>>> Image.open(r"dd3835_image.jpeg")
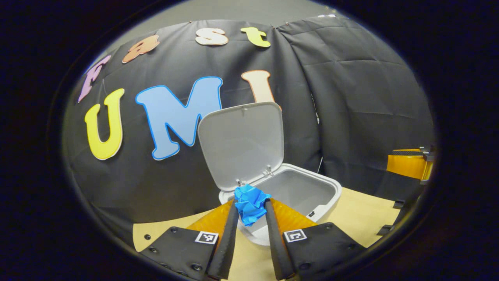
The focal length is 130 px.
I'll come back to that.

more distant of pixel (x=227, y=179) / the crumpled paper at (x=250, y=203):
pixel (x=227, y=179)
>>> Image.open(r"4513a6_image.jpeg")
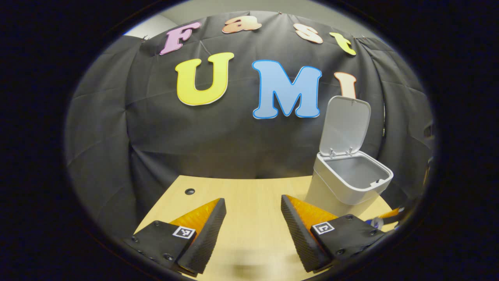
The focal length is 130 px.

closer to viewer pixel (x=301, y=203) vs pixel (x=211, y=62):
pixel (x=301, y=203)
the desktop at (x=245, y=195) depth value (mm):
529
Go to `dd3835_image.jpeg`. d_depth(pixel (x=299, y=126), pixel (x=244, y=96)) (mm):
155
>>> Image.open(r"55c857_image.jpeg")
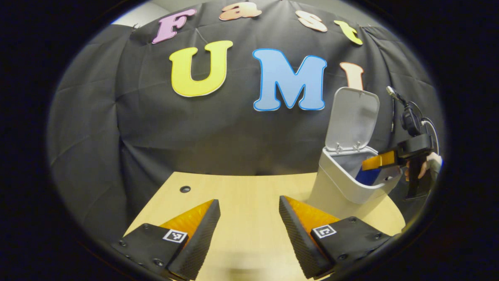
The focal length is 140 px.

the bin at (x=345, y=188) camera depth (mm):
204
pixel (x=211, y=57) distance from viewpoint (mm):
462
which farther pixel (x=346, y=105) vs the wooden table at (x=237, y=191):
wooden table at (x=237, y=191)
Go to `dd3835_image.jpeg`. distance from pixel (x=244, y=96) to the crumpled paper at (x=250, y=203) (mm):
551
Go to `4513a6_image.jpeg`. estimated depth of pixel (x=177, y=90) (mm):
489
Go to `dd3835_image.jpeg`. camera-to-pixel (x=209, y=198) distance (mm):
510
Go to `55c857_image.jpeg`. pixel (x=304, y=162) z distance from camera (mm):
621
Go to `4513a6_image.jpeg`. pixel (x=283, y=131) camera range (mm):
557
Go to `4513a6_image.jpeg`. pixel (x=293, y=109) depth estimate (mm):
513
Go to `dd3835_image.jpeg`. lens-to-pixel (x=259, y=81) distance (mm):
579
